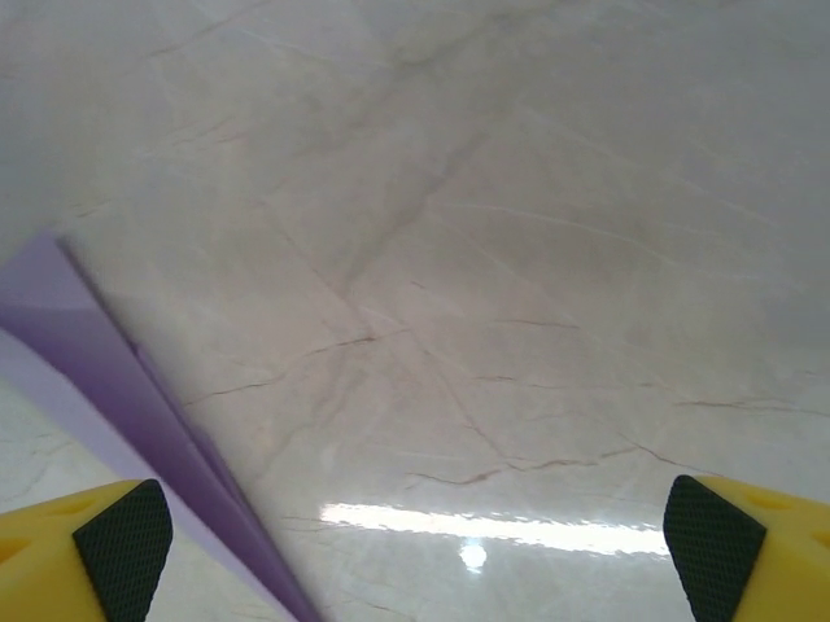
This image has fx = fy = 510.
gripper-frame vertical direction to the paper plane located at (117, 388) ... down
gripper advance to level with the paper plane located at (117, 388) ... 98 millimeters
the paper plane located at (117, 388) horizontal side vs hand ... left
